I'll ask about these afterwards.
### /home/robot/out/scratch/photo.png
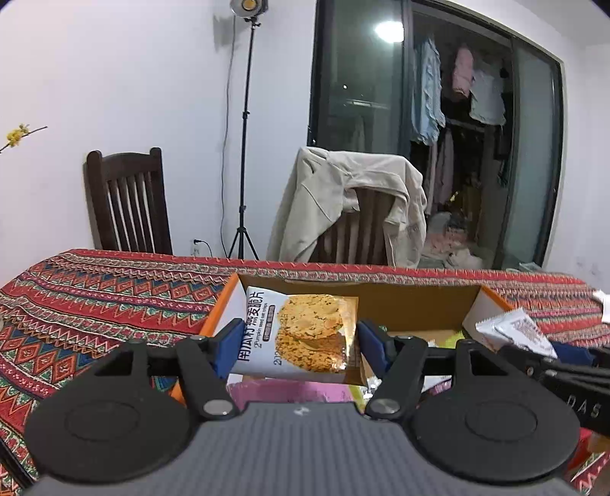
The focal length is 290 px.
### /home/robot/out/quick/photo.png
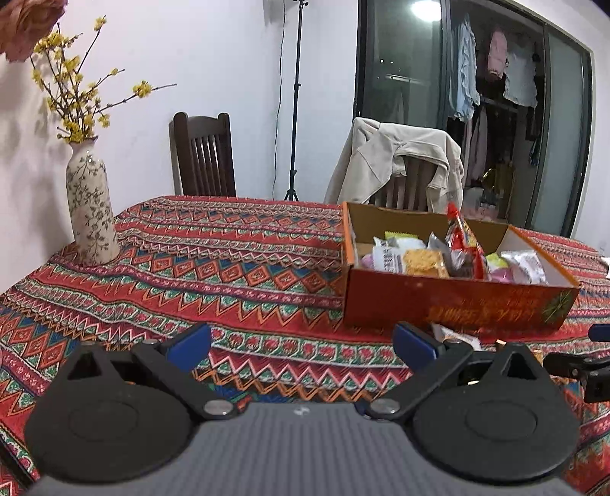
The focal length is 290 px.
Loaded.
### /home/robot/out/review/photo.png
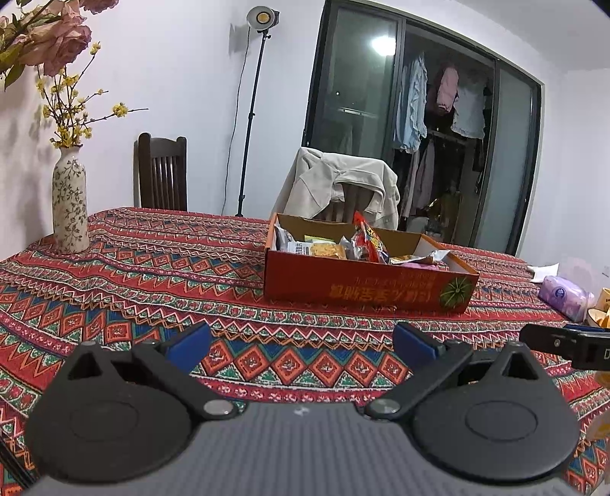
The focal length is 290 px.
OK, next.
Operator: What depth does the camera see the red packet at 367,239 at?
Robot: 44cm.
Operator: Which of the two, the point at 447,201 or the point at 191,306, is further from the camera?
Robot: The point at 447,201.
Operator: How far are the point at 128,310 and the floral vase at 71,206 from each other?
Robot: 26cm.
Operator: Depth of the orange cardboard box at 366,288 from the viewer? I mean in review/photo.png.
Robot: 38cm.
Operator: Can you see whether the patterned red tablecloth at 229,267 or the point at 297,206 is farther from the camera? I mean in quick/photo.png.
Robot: The point at 297,206.
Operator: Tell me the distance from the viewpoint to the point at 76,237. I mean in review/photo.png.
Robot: 39cm.
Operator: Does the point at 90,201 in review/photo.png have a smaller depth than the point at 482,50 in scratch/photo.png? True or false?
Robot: True.
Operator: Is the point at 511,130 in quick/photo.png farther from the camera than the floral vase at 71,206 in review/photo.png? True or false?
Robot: True.
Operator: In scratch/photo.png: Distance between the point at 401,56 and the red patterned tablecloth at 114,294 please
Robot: 211cm.
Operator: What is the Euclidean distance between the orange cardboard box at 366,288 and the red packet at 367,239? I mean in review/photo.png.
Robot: 9cm.
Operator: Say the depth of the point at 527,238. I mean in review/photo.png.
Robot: 223cm.
